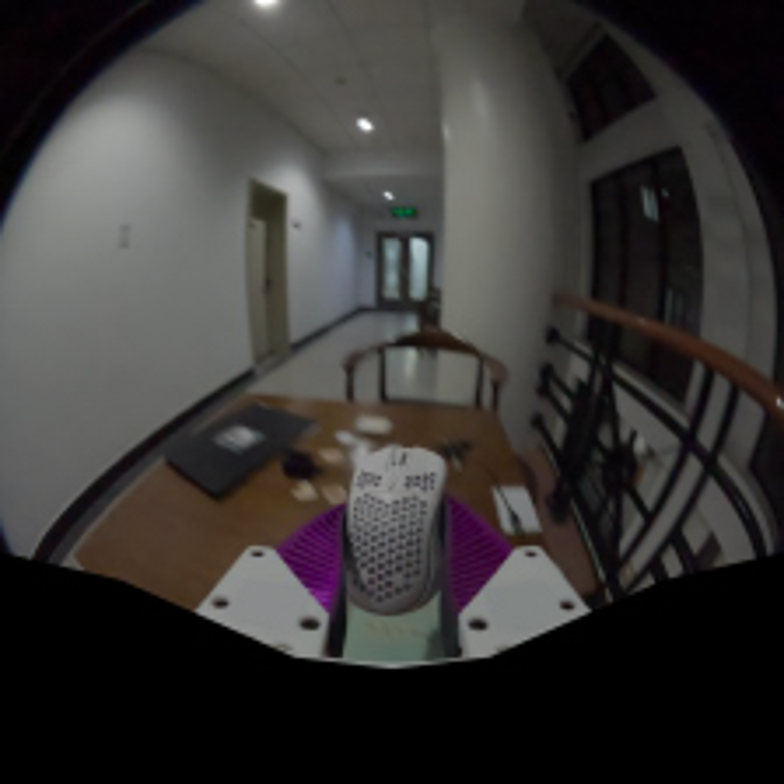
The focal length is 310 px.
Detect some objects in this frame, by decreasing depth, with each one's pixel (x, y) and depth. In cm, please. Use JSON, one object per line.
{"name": "wooden chair", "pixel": [432, 337], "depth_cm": 141.1}
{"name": "small black object", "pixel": [453, 449], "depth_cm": 59.5}
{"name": "black laptop", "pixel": [236, 446], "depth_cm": 55.7}
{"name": "small black object", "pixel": [295, 463], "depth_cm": 49.8}
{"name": "white paper", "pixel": [512, 495], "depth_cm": 46.8}

